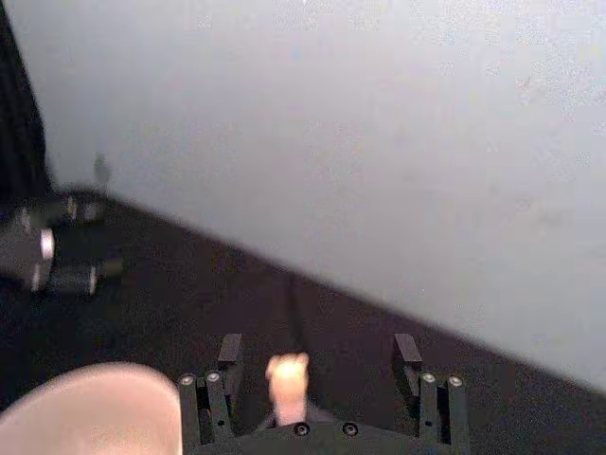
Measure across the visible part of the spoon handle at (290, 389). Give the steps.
True size ≈ 2.0 cm
Edge pixels: (269, 389), (307, 389)
Size in the image = 307 - 269 = 38 px
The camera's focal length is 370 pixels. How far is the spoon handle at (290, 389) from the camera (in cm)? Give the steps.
Depth = focal length × true size / size in the image = 370 × 2.0 / 38 = 19.5 cm
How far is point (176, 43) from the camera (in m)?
0.531
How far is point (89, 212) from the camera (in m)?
0.385
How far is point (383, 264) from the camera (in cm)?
47.9
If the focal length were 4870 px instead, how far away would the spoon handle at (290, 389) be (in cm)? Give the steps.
Depth = focal length × true size / size in the image = 4870 × 2.0 / 38 = 256.3 cm
